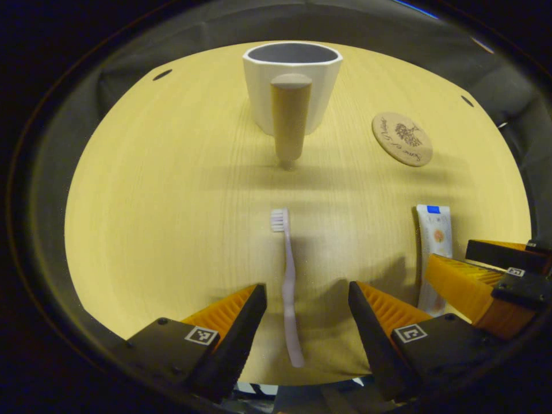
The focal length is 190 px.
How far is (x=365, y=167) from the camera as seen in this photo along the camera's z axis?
0.155 meters

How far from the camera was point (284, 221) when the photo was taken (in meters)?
0.147

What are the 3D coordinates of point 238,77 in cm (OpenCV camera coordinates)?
(-6.3, -20.7, 19.6)

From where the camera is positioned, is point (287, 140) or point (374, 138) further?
point (374, 138)

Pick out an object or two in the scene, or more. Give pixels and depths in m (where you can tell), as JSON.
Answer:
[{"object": "toothpaste", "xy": [433, 247], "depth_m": 0.125}, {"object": "pale pink toothbrush", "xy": [288, 282], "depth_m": 0.134}, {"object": "wooden desktop", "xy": [163, 190], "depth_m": 0.163}, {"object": "wooden handle", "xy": [290, 118]}, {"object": "round cork coaster", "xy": [402, 138], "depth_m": 0.158}, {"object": "white cup", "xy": [292, 86]}]

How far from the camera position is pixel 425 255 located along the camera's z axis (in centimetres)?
12.7

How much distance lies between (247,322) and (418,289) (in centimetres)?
16.4

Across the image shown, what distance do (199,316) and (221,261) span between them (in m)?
0.064

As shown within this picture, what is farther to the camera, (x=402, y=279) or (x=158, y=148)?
(x=158, y=148)

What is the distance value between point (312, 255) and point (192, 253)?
4.12 inches

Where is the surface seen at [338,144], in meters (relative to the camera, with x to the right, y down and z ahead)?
(0.059, -0.070, 0.161)

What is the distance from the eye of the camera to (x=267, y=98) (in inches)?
4.75

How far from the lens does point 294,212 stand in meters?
0.151

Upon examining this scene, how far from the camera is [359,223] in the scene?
14.5 centimetres

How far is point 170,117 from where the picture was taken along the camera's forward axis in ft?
0.605

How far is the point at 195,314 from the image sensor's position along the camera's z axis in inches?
3.47

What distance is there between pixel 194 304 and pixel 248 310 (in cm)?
7.7
